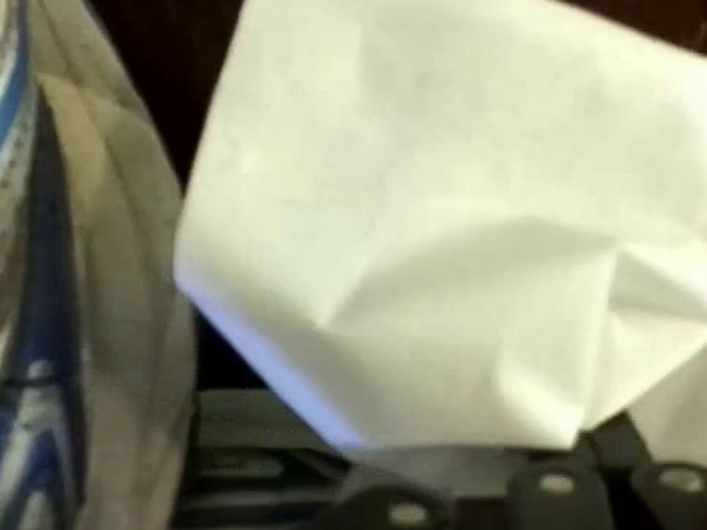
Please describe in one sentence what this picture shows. The picture is a slightly blurry close-up of a creased white sheet resembling paper or a napkin, with a blue and white item at the left edge, dark mechanical parts along the bottom and a dark brown background.
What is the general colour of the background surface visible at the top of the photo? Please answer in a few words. Very dark brown
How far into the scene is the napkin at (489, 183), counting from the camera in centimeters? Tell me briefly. The depth is 14.7 cm.
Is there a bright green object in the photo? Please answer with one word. No
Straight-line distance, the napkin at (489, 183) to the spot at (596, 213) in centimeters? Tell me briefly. Around 1.5 cm, point to point.
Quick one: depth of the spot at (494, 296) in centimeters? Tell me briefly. Its depth is about 14.4 cm.
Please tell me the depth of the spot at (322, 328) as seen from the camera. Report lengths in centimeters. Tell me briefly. The depth is 14.4 cm.
